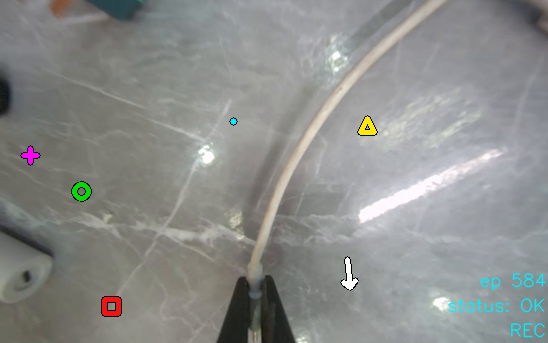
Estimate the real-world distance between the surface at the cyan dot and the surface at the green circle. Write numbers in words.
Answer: Ten centimetres
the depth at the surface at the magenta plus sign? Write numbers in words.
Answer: Eleven centimetres
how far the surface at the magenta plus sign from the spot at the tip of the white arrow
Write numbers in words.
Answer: Eighteen centimetres
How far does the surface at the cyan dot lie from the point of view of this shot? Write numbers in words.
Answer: Nine centimetres
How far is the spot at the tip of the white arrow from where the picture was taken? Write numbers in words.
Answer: Ten centimetres
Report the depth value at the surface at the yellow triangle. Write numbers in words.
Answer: Nine centimetres
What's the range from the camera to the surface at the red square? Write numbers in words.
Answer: Twelve centimetres
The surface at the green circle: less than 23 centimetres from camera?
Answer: Yes
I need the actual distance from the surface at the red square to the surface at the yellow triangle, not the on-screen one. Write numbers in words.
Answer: Seventeen centimetres
